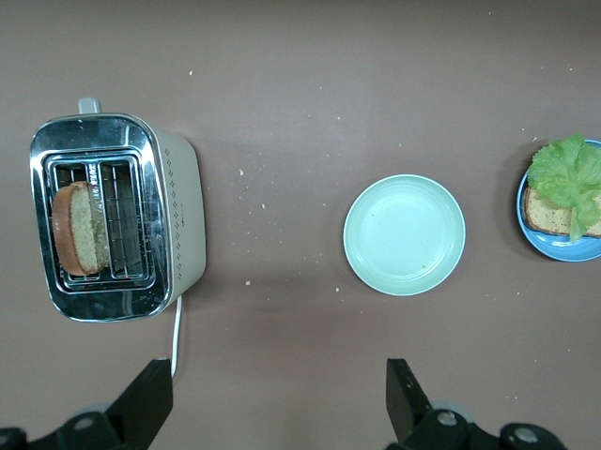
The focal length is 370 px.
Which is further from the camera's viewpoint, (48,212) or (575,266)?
(575,266)

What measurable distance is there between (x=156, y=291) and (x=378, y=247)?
34.8 cm

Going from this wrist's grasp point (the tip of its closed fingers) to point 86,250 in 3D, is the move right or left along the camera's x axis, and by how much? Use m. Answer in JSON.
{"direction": "left", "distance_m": 0.229}

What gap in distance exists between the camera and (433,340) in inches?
24.74

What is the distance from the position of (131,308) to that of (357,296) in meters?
0.35

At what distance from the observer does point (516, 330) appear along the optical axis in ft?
2.06

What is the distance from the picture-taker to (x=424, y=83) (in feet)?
1.91

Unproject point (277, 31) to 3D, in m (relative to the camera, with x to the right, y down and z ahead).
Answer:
(-0.041, -0.313, 0.573)

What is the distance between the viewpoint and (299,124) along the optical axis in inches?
23.18

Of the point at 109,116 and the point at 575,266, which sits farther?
the point at 575,266

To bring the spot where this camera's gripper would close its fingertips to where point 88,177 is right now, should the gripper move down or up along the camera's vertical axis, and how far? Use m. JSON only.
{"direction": "up", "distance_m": 0.121}

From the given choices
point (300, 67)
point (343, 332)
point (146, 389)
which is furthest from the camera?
point (343, 332)

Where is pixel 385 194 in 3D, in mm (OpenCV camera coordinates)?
(133, -56, 592)

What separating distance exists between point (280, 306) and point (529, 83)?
54.7cm

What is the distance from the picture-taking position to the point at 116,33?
571mm

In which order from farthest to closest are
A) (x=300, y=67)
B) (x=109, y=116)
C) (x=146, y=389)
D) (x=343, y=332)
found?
(x=343, y=332) → (x=300, y=67) → (x=109, y=116) → (x=146, y=389)

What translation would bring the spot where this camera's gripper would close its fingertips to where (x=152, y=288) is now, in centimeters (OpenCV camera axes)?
(-16.9, 0.9, 26.6)

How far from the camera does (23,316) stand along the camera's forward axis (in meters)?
0.62

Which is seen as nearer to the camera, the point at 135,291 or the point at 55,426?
the point at 135,291

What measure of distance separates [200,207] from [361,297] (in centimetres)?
30.4

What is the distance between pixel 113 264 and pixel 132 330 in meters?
0.24

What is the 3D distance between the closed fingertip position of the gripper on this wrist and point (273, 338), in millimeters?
482

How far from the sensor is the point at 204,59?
576 mm

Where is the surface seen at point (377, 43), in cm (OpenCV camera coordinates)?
(11.9, -29.5, 57.6)

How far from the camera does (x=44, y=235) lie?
1.375ft

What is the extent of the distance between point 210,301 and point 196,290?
3.1 cm

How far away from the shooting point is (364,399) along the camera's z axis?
0.64m
